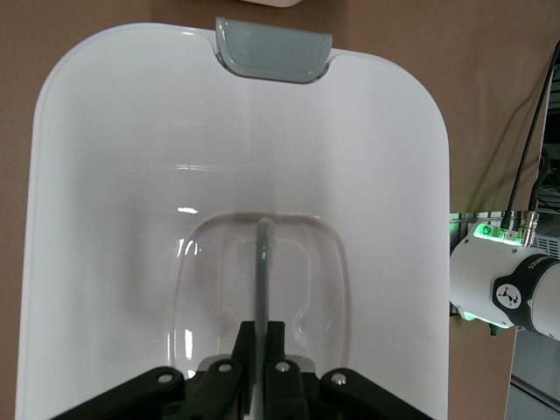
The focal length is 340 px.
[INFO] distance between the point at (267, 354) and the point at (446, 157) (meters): 0.157
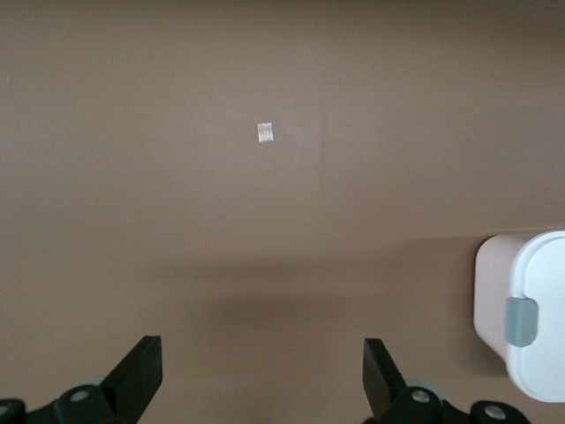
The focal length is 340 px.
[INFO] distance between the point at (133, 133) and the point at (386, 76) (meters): 0.428
